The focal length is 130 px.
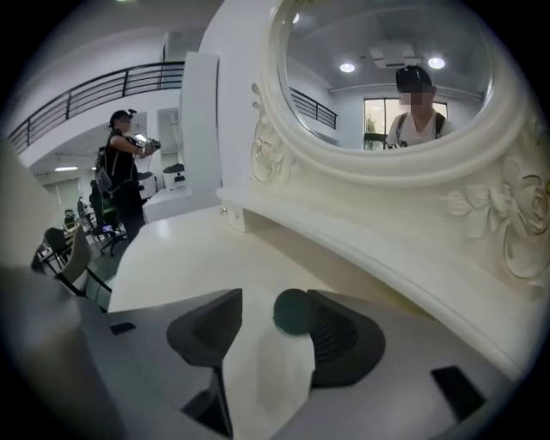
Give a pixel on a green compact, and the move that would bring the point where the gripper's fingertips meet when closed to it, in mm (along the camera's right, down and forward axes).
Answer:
(290,312), offset (26, 49, 26)

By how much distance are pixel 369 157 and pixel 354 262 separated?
14.8 centimetres

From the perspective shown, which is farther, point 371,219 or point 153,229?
point 153,229

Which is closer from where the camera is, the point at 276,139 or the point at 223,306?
the point at 223,306

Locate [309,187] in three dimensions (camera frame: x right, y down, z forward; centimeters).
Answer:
(7.6, -7.7, 25.9)

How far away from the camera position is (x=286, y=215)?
0.178 m

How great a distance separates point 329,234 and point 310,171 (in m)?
0.165

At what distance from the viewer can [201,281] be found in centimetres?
18.0

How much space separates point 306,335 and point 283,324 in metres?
0.029

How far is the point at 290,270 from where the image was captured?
20.8 cm

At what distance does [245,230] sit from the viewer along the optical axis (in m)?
0.319

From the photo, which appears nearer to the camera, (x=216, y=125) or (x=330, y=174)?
(x=330, y=174)

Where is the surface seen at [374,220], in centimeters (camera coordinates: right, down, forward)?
(15.5, -0.6, 17.0)

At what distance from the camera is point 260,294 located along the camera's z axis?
16.6 centimetres

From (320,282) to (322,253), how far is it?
7.6 centimetres

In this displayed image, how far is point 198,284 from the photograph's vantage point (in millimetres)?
175

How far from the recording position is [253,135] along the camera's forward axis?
362mm

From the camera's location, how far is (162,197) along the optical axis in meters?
0.858
